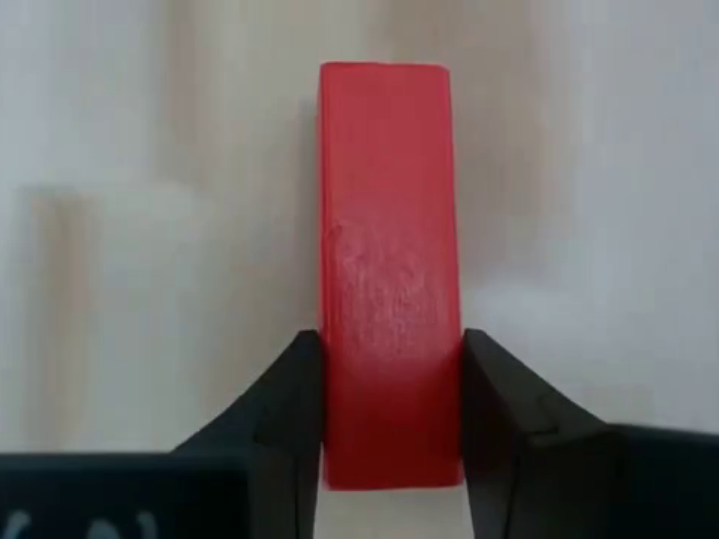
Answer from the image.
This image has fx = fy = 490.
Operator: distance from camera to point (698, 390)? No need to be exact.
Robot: 12 centimeters
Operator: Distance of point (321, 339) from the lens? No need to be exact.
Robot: 10 centimeters
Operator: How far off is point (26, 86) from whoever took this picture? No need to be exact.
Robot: 12 centimeters
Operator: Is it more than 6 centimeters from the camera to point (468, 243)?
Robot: yes
